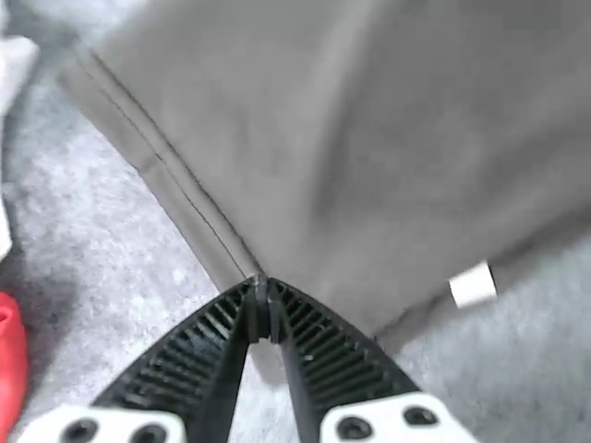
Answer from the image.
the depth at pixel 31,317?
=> 189 mm
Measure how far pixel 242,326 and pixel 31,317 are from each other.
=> 129 mm
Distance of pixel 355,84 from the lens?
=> 155 mm
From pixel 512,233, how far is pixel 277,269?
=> 89 mm
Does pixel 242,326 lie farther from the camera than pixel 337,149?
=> No
